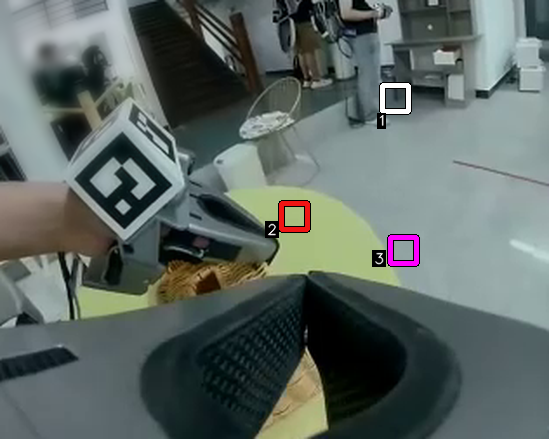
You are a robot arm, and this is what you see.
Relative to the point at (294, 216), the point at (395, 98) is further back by 2.16 m.
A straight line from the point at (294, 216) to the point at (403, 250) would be 0.93 m long.
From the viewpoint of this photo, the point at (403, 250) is 1.23 m away.
